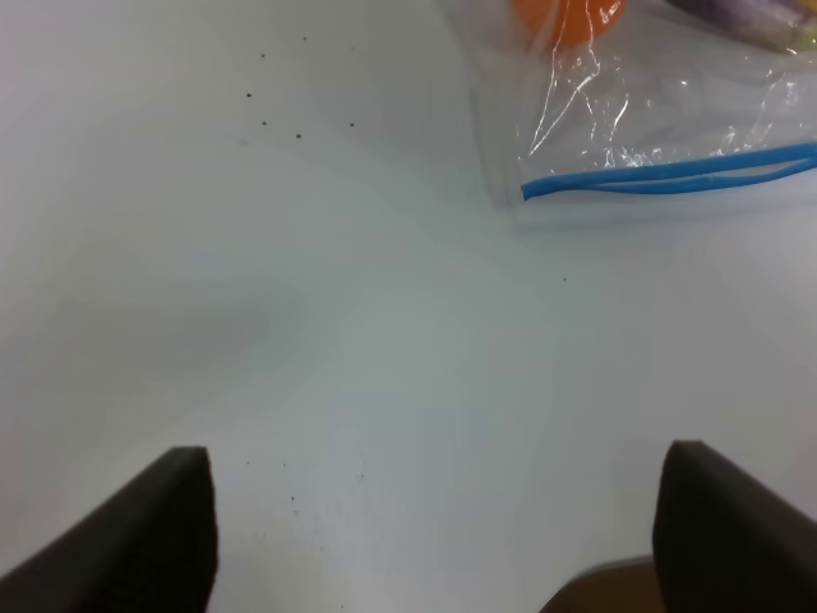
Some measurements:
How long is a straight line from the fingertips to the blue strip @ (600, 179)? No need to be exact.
About 14 inches.

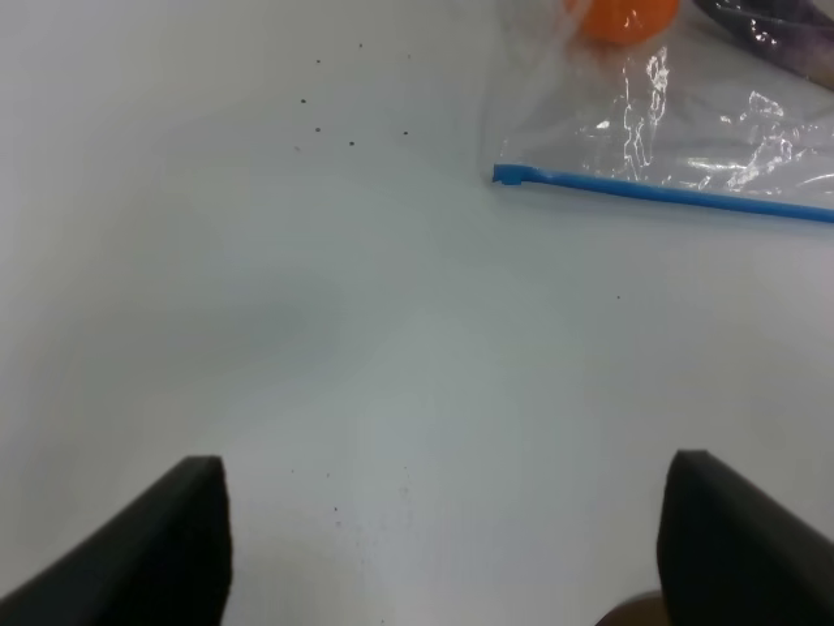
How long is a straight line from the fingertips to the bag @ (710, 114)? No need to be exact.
About 16 inches.

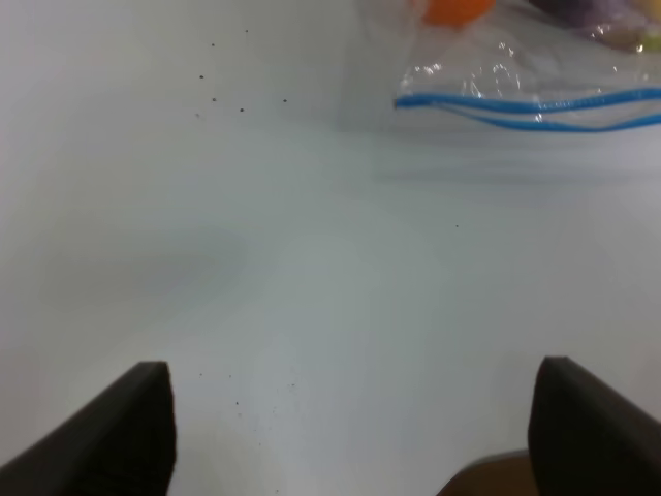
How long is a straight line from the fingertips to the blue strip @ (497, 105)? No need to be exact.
About 15 inches.

